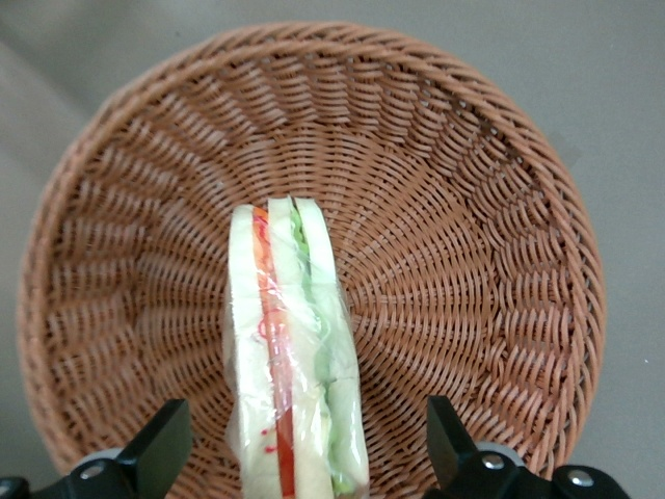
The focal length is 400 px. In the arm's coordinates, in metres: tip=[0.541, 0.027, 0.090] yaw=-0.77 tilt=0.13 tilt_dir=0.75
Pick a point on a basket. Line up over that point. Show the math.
Basket: at (468, 228)
Where the gripper would land: (305, 384)
Offset right in the image: about 0.094 m
Offset up in the image: about 0.065 m
Image right, in the arm's axes = (cos(yaw), sin(yaw)) = (cos(-0.77), sin(-0.77)) = (0.718, -0.696)
Image up, in the arm's axes = (-sin(yaw), cos(yaw)) = (0.696, 0.718)
Move = offset right * image right + offset up * image up = 0.094 * (0.718, -0.696) + 0.065 * (0.696, 0.718) = (0.113, -0.019) m
Goal = tip + move = (0.541, 0.027) + (0.113, -0.019) = (0.654, 0.008) m
Length of the move = sqrt(0.113^2 + (-0.019)^2) = 0.115 m
Lined up before the move (within 0.02 m)? 0.115 >= 0.02, so no
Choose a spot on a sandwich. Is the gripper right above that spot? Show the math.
Sandwich: at (292, 353)
Where the gripper would land: (305, 384)
Offset right in the image: about -0.004 m
Offset up in the image: about 0.014 m
Image right, in the arm's axes = (cos(yaw), sin(yaw)) = (cos(-0.77), sin(-0.77)) = (0.718, -0.696)
Image up, in the arm's axes = (-sin(yaw), cos(yaw)) = (0.696, 0.718)
Move = offset right * image right + offset up * image up = -0.004 * (0.718, -0.696) + 0.014 * (0.696, 0.718) = (0.007, 0.013) m
Goal = tip + move = (0.541, 0.027) + (0.007, 0.013) = (0.548, 0.040) m
Length of the move = sqrt(0.007^2 + 0.013^2) = 0.015 m
Lined up (within 0.02 m)? 0.015 < 0.02, so yes
